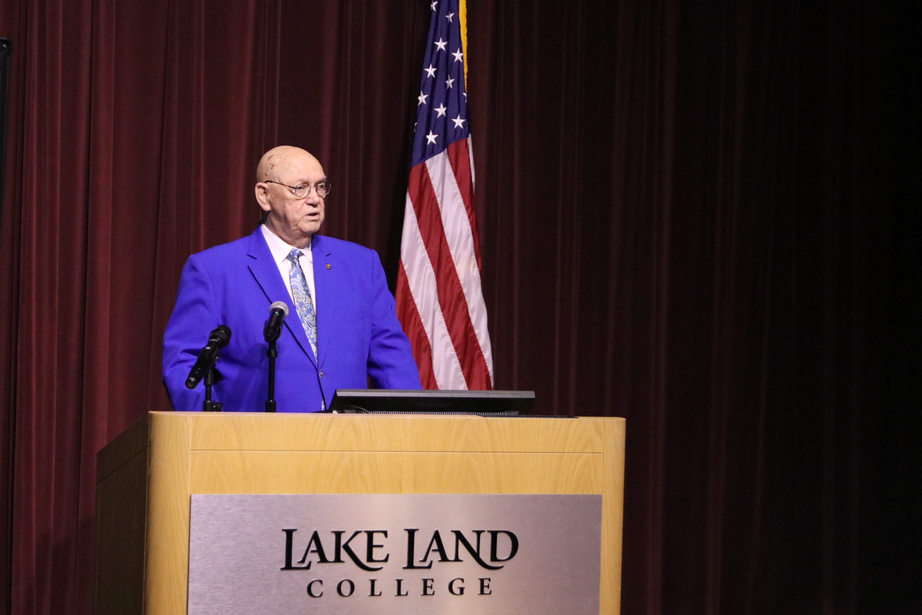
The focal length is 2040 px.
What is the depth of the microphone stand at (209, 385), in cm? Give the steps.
Edge pixels: (212, 368), (212, 411)
Actual size parallel to the image plane ≈ 9.8 cm
Size in pixels = 411 - 368 = 43 px
Distance = focal length × actual size / size in pixels = 2040 × 9.8 / 43 = 464.9 cm
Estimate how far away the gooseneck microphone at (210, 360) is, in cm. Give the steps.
Edge pixels: (226, 325), (191, 389)
Actual size parallel to the image plane ≈ 15.8 cm
Size in pixels = √((226 - 191)² + (389 - 325)²) = 73 px
Distance = focal length × actual size / size in pixels = 2040 × 15.8 / 73 = 441.5 cm
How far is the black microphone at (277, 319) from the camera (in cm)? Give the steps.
Edge pixels: (282, 301), (269, 342)
Actual size parallel to the image plane ≈ 10.2 cm
Size in pixels = √((282 - 269)² + (342 - 301)²) = 43 px
Distance = focal length × actual size / size in pixels = 2040 × 10.2 / 43 = 483.9 cm
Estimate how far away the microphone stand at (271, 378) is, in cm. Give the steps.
Edge pixels: (272, 330), (271, 412)
Actual size parallel to the image plane ≈ 19.5 cm
Size in pixels = √((272 - 271)² + (412 - 330)²) = 82 px
Distance = focal length × actual size / size in pixels = 2040 × 19.5 / 82 = 485.1 cm
